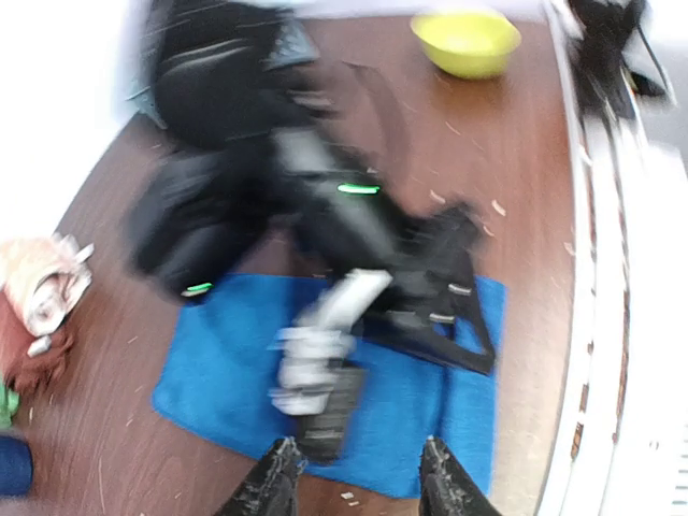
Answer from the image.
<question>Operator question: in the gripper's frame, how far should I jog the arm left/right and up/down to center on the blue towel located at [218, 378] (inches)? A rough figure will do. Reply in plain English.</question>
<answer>Shift 4 inches to the left and 4 inches down.</answer>
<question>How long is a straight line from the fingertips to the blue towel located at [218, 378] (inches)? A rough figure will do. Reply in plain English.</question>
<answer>Distance from the fingertips to the blue towel located at [218, 378]: 8 inches.</answer>
